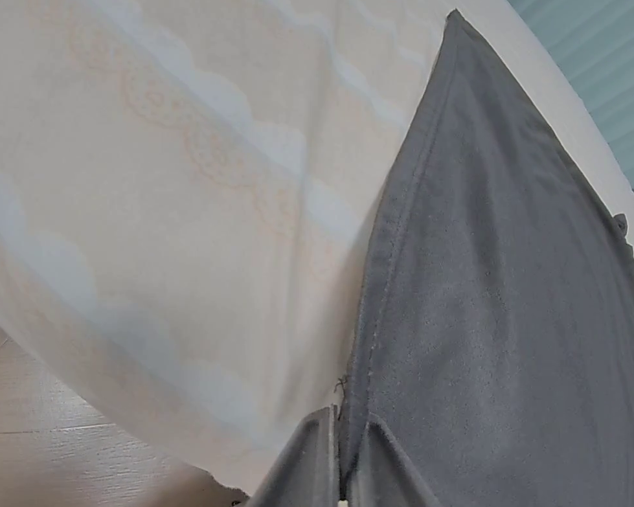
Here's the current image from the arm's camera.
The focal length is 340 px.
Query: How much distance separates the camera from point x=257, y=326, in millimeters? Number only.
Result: 99
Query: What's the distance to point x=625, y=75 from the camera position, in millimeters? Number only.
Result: 1056
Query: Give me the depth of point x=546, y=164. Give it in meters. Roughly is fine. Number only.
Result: 0.28
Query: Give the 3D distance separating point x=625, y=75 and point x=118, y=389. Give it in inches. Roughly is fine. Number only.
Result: 78
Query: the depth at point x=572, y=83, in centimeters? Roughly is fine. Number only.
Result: 123
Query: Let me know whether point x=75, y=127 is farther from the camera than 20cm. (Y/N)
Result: N.
